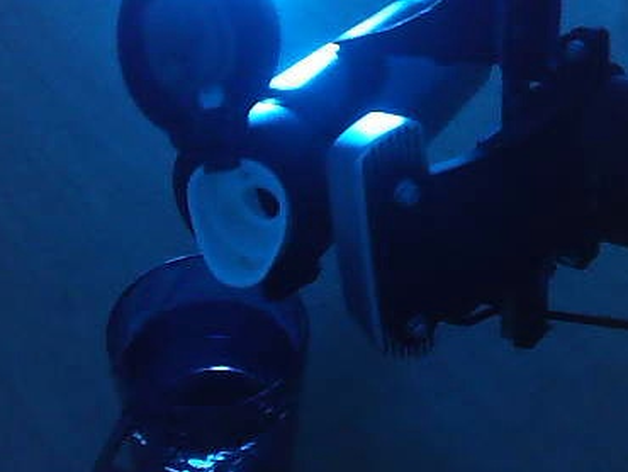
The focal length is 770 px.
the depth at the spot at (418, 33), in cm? 27.7
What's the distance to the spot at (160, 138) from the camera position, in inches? 20.8
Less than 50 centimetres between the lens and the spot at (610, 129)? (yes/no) Yes.
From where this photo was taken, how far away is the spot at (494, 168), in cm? 23.3
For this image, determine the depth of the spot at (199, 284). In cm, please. 33.0
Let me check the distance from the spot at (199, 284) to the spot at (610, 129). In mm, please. 176
